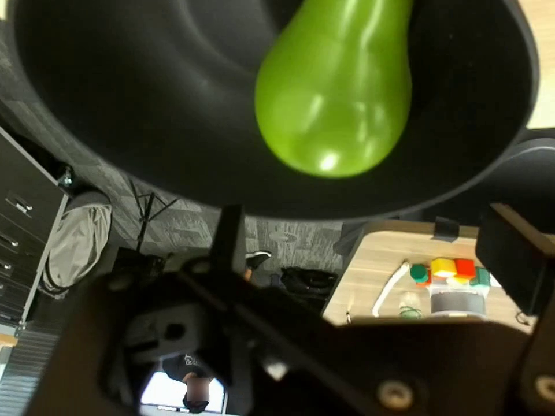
I need the actual distance from the surface at (66, 96) to the surface at (17, 223), not the on-screen one. A rough figure will do. Reply in plain English. Answer: The surface at (66, 96) and the surface at (17, 223) sit about 79 inches from each other.
I need the actual distance from the surface at (304, 203) to the surface at (546, 144), not the on-screen one. A rough figure will do. Reply in plain English. Answer: The surface at (304, 203) and the surface at (546, 144) sit about 34 inches from each other.
I need the actual distance from the surface at (75, 192) to the surface at (99, 36), not the on-screen one. A rough figure will do. Reply in plain English. Answer: The surface at (75, 192) and the surface at (99, 36) sit about 94 inches from each other.
How far does the camera sit from the surface at (546, 144)? A rough figure will do. Reply in plain English. Answer: From where the picture was taken, the surface at (546, 144) is about 34 inches away.
Is the distance from the camera to the surface at (304, 203) smaller than the distance from the camera to the surface at (66, 96)? (yes/no) Answer: no
distance camera the surface at (504, 184)
A rough figure will do. Reply in plain English. Answer: Along the camera's viewing axis, the surface at (504, 184) is 40 inches out.
Estimate the distance from the camera to the surface at (75, 192). A rough figure will do. Reply in plain English. Answer: In camera coordinates, the surface at (75, 192) has a depth of 92 inches.
